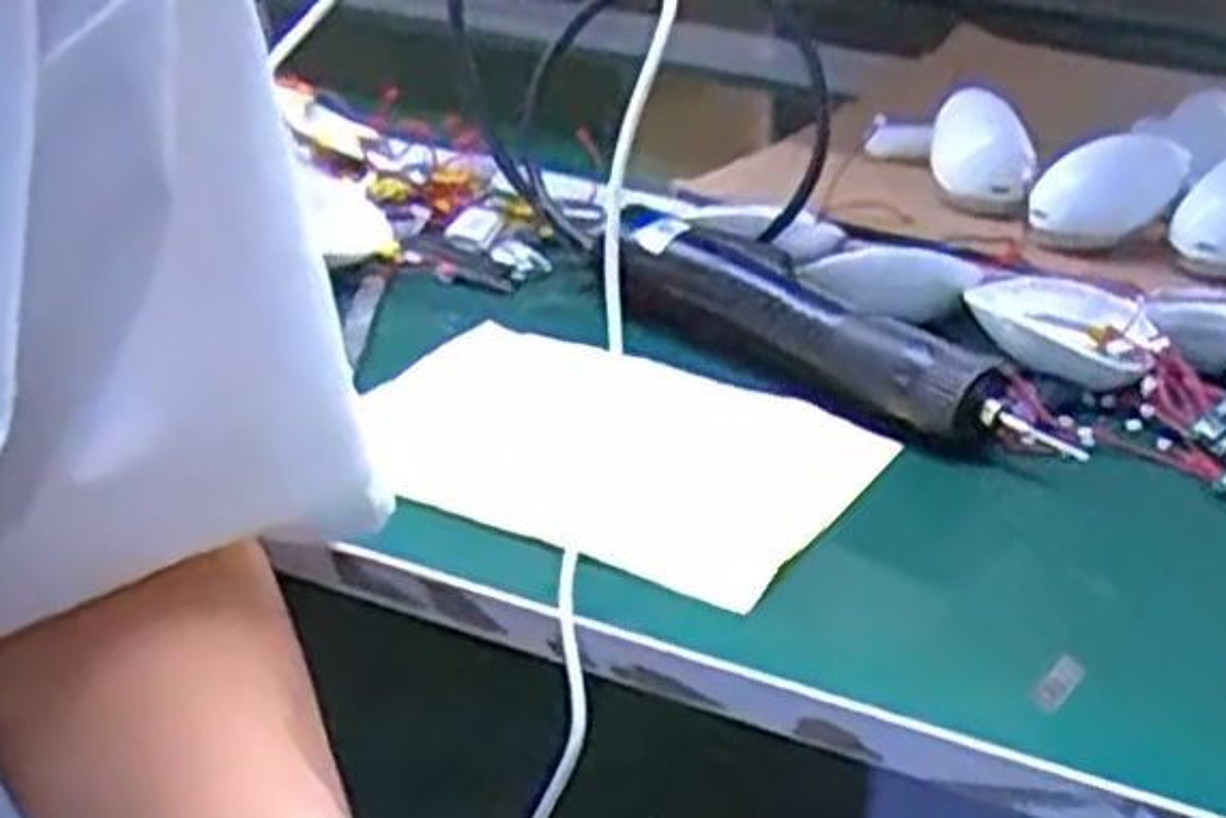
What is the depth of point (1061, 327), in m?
0.560
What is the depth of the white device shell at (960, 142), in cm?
72.5
